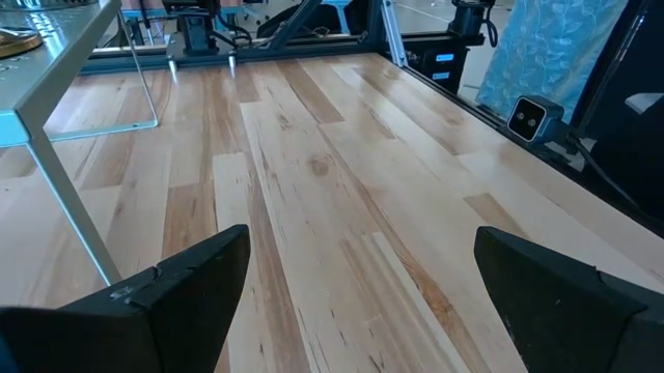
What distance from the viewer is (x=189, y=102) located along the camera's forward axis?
0.509m

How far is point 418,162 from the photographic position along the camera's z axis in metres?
0.385

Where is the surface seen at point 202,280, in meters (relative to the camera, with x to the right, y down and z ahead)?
(-0.029, 0.020, 0.075)

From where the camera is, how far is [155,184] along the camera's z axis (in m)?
0.338

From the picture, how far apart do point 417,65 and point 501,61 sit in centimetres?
226.0

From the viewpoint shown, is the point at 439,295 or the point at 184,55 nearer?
the point at 439,295

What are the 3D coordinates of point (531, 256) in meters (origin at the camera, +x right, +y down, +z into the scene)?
(0.049, 0.017, 0.082)

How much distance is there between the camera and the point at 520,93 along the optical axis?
8.342 feet

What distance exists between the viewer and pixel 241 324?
21.7cm

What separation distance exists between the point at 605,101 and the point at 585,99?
0.120 meters

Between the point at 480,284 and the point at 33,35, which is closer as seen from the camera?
the point at 33,35

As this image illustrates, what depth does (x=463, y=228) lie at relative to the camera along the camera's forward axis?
0.297 meters

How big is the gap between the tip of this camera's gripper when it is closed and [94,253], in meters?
0.134

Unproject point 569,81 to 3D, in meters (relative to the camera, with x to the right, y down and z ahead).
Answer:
(1.582, -0.727, 2.239)

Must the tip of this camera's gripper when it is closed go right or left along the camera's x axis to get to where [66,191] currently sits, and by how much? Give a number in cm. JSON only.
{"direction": "left", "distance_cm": 12.4}

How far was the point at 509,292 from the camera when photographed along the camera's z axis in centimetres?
9.0

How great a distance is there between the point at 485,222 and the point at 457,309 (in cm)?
10.5

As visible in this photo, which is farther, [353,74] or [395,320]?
[353,74]

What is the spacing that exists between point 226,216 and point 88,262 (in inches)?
4.26

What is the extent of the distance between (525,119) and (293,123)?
0.293 meters

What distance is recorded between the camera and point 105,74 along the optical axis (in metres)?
0.604

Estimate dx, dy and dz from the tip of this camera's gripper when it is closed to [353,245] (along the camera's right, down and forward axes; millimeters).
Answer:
(6, 27, 168)

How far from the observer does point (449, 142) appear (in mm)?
423

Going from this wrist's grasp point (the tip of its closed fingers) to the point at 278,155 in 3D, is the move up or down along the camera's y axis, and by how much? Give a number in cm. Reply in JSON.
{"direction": "up", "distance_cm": 5.7}

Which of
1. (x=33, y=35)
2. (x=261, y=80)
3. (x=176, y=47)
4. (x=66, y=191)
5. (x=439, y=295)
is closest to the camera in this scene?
(x=66, y=191)

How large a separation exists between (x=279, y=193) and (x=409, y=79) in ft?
1.317

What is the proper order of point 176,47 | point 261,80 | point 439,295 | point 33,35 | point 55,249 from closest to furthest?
point 33,35 < point 439,295 < point 55,249 < point 261,80 < point 176,47
